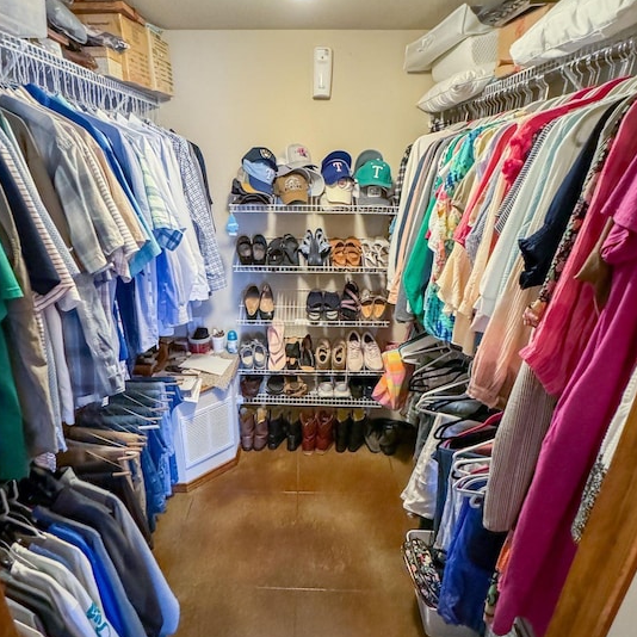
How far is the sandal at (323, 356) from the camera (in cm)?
247.7
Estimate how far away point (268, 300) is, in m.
2.441
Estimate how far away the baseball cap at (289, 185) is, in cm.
220.5
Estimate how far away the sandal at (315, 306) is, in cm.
243.0
